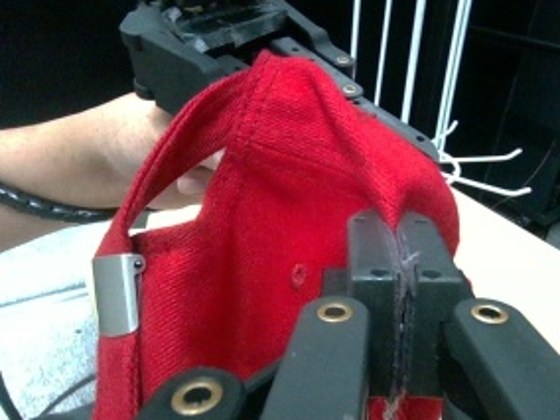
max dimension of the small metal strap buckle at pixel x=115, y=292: 1.9 cm
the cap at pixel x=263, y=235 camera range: 12.0 cm
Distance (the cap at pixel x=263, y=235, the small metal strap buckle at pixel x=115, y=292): 3.9 cm
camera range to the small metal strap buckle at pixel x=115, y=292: 9.8 cm
